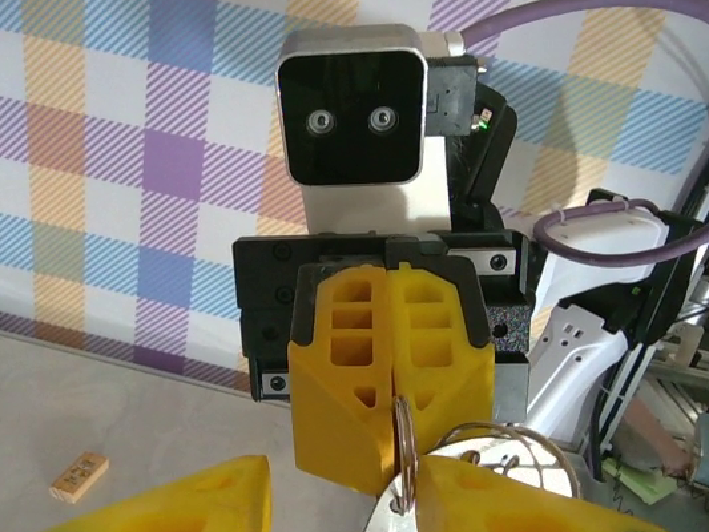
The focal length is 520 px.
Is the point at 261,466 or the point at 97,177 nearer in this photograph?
the point at 261,466

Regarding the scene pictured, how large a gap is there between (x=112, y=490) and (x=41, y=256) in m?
0.433

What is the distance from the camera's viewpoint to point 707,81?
0.643 metres

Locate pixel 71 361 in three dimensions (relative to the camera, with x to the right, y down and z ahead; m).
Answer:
(-0.419, 0.141, 0.751)

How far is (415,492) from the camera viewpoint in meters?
0.092

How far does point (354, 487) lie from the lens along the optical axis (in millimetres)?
111

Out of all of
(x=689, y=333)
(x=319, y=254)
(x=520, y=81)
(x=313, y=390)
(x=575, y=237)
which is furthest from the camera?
(x=689, y=333)

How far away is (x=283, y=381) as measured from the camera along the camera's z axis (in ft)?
0.628

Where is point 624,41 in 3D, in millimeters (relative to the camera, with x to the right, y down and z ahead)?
(321, -266, 637)

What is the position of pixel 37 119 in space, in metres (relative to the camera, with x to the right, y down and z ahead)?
(-0.453, -0.210, 0.737)

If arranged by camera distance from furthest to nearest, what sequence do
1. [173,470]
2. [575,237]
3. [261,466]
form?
1. [173,470]
2. [575,237]
3. [261,466]

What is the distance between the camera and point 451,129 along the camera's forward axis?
0.534 feet

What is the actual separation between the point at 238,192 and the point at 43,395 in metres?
0.380

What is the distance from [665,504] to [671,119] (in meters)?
0.521

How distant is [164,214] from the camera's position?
0.769m

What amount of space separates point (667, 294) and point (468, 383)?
0.406 metres

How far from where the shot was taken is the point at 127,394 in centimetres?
71.1

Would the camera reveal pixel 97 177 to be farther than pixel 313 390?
Yes

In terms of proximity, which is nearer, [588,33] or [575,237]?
[575,237]

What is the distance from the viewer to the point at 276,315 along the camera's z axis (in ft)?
0.585

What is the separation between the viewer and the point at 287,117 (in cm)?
15.5

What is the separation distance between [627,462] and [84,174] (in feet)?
2.965

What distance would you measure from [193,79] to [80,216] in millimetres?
280
